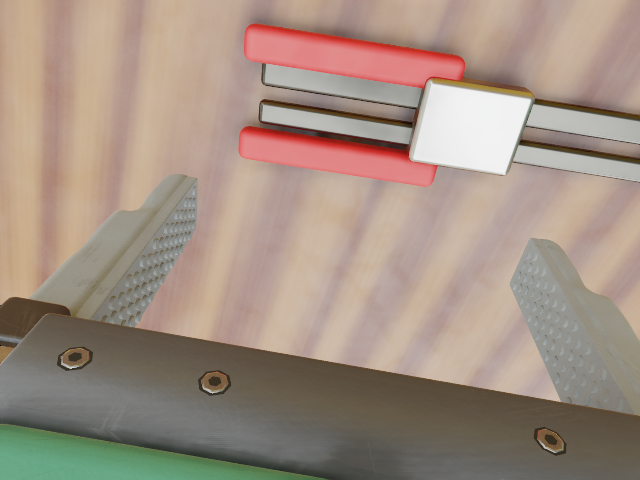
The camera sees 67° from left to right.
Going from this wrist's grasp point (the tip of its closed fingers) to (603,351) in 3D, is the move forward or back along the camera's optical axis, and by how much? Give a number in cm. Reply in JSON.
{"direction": "back", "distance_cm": 5.1}

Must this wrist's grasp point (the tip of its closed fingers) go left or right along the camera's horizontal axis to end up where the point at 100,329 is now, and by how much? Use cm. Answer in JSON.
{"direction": "left", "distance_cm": 4.8}

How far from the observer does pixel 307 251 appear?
0.34 meters

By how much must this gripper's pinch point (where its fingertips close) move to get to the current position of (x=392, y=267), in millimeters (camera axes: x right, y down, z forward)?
(38, 22, 173)

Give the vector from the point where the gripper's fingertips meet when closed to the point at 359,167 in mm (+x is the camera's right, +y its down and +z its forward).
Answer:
(10, -41, 122)

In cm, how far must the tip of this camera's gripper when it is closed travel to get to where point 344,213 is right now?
15.5

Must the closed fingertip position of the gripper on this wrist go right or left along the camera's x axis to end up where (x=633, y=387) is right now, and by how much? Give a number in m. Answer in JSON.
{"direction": "right", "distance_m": 0.055}

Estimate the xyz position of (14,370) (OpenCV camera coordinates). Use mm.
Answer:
(-43, 18, 67)

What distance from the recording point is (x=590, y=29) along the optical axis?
0.25 metres

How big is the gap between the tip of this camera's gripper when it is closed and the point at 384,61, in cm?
13.2

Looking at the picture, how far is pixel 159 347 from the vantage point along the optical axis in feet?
0.25

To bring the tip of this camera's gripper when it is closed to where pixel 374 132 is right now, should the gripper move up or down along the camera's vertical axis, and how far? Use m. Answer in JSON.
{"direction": "up", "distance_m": 0.060}

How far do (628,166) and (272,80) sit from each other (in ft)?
0.70

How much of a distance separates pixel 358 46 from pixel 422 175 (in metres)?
0.08

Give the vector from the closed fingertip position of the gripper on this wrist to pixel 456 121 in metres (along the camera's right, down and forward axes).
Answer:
(0.062, -0.063, 0.101)

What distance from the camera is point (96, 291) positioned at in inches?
4.07

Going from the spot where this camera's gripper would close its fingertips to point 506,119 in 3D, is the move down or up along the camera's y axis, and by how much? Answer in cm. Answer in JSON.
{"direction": "up", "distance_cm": 6.3}

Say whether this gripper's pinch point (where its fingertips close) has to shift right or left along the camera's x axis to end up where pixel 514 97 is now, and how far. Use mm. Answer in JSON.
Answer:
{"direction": "right", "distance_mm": 90}

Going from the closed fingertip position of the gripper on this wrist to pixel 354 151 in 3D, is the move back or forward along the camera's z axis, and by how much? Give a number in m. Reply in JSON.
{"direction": "forward", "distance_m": 0.118}

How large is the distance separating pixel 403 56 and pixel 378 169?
6.4 centimetres
